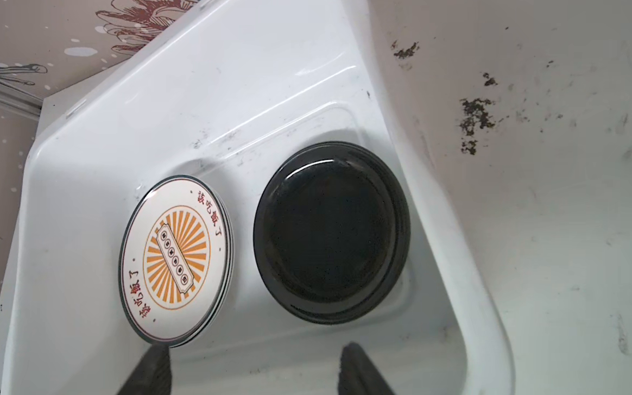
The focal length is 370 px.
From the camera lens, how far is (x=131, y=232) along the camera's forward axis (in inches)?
17.90

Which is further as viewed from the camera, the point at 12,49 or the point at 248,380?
the point at 12,49

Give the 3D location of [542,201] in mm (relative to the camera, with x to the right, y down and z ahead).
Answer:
(161, 0, 301)

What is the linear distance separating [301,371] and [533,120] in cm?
27.6

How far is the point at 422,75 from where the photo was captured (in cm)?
35.4

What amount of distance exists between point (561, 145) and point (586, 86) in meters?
0.045

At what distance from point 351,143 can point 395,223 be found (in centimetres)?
9.5

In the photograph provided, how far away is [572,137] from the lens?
0.981 feet

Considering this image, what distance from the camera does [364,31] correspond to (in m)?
0.220

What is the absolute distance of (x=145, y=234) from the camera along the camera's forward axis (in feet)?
1.484

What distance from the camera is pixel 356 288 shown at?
321 millimetres

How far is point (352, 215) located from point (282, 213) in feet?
0.241

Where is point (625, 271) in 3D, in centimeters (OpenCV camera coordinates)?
(19.3, 4.1, 27.8)

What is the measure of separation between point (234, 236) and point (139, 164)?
17.5 centimetres

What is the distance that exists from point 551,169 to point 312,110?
0.210 m

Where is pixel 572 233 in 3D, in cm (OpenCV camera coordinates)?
(17.3, 2.0, 29.1)

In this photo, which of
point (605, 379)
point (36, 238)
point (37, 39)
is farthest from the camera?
point (37, 39)

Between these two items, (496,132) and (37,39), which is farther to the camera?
(37,39)

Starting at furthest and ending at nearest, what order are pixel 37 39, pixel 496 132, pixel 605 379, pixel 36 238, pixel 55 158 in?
pixel 37 39 → pixel 55 158 → pixel 36 238 → pixel 496 132 → pixel 605 379

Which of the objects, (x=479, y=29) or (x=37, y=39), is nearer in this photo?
(x=479, y=29)

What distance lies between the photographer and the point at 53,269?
1.250 feet

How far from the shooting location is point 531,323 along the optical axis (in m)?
0.293

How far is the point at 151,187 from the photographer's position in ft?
1.609
